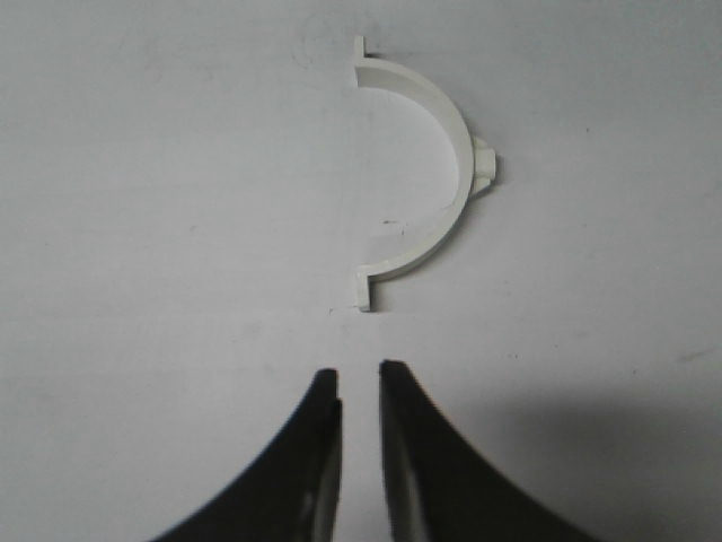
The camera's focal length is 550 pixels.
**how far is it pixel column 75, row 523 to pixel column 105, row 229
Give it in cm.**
The distance from pixel column 75, row 523 to pixel column 105, row 229 is 15.1 centimeters.

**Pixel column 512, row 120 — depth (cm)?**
From the viewpoint of this photo, pixel column 512, row 120 is 30.7 centimeters away.

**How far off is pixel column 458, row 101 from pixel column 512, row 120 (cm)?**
In the real scene, pixel column 512, row 120 and pixel column 458, row 101 are separated by 3.2 centimeters, point to point.

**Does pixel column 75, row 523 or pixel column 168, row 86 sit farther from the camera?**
Between pixel column 75, row 523 and pixel column 168, row 86, the one lying at greater depth is pixel column 168, row 86.

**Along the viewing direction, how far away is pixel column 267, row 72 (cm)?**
From the lens, pixel column 267, row 72 is about 32.6 centimeters away.

